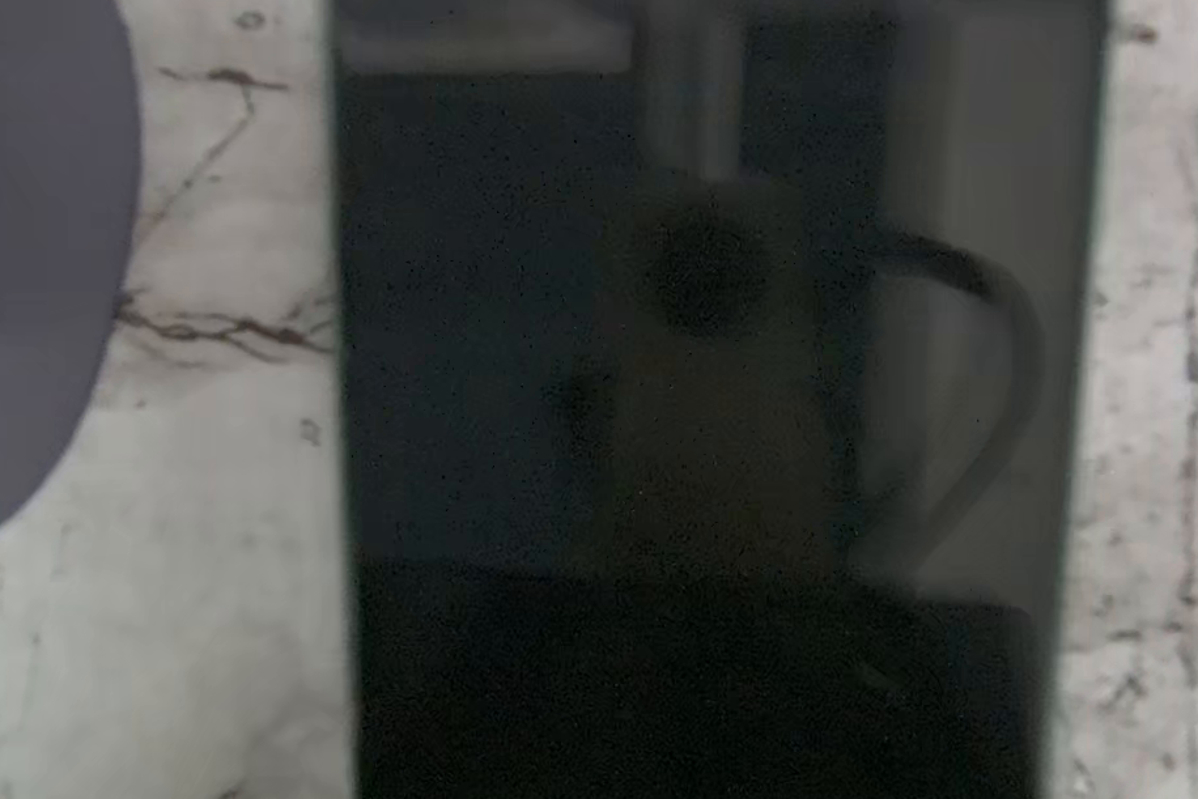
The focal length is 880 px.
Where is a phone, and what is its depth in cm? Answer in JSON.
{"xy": [716, 37], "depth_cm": 7.9}
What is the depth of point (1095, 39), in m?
0.077
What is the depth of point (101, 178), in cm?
9.3
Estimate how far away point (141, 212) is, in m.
0.093
